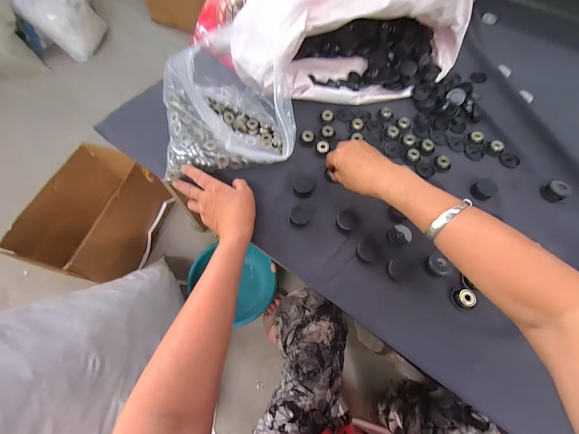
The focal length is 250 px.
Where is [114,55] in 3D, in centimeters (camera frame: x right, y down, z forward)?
(-105.2, -96.6, 151.4)

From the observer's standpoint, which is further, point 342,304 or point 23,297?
point 23,297

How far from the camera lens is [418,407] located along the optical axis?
431 millimetres

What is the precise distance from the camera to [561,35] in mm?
647

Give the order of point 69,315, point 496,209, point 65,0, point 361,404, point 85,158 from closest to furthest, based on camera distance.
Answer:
point 496,209 < point 69,315 < point 361,404 < point 85,158 < point 65,0

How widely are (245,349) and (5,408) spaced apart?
1.694 ft

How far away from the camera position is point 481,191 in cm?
42.8

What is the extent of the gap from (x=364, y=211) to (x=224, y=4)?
52.4 cm

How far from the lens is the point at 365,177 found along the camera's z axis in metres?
0.339

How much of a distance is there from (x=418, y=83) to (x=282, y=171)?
350 millimetres

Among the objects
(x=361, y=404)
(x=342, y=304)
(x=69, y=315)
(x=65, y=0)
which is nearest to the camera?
(x=342, y=304)

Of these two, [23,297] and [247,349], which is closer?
[247,349]

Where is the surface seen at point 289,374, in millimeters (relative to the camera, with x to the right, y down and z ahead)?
(0, 245, 392)

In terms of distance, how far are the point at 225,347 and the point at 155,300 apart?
431 mm

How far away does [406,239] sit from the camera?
38.5 cm

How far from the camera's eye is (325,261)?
0.381 meters

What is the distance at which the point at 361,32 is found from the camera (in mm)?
553

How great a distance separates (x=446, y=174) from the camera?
45.0 cm

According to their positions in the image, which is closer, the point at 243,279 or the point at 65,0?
the point at 243,279

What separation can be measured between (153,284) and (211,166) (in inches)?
16.13

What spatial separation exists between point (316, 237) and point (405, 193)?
0.144 m

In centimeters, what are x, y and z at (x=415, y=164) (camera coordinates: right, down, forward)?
(22.9, -9.6, 45.9)

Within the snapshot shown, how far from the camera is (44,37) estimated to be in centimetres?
140.7
